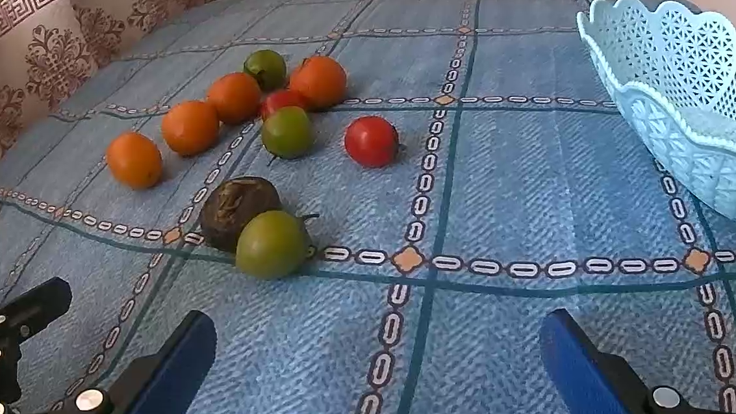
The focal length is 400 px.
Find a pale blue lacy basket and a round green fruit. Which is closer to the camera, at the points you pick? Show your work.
Pale blue lacy basket: pixel (665, 68), depth ≈ 20.5 cm
Round green fruit: pixel (275, 241), depth ≈ 15.7 cm
Comparison: 15.7 < 20.5
Closer: round green fruit
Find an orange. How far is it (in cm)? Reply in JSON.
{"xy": [192, 123], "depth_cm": 24.0}
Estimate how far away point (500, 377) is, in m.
0.122
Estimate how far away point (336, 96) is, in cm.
25.9
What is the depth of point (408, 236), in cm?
17.4
